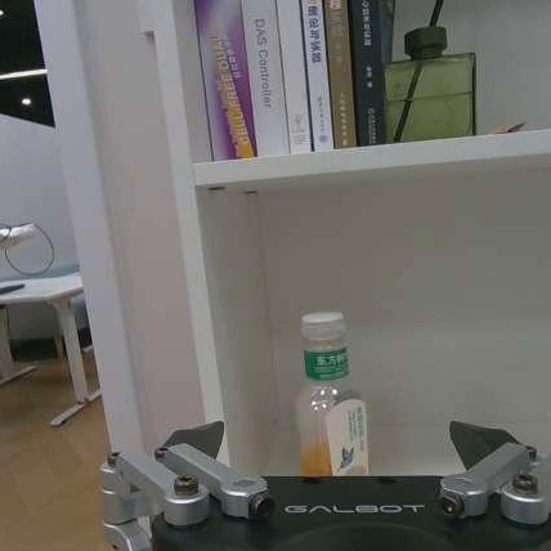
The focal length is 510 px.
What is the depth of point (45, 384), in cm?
345.1
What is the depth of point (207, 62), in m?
0.46
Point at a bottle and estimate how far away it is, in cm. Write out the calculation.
Location: (331, 415)
Edges: (298, 395), (357, 393)
Apparent size = √((357 - 298)² + (395 - 393)²) = 59 px
Actual size ≈ 5.5 cm
Distance from the camera = focal length · actual size / apparent size = 510 · 5.5 / 59 = 47.5 cm
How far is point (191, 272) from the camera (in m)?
0.43
